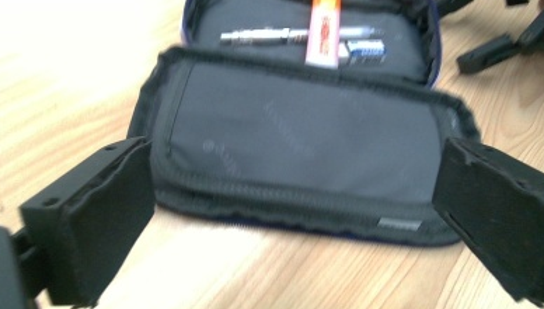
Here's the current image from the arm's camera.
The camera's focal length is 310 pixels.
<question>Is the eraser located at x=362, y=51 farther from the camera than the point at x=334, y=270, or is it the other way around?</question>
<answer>My answer is the eraser located at x=362, y=51.</answer>
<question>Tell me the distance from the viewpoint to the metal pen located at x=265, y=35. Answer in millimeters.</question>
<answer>It's 257 millimeters away.</answer>
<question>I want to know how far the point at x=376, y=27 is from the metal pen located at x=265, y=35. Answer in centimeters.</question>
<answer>Around 10.5 centimeters.</answer>
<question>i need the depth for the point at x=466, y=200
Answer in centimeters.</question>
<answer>The depth is 8.2 centimeters.</answer>
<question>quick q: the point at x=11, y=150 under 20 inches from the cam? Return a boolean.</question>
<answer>True</answer>
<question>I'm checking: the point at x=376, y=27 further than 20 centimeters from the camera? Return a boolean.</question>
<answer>True</answer>
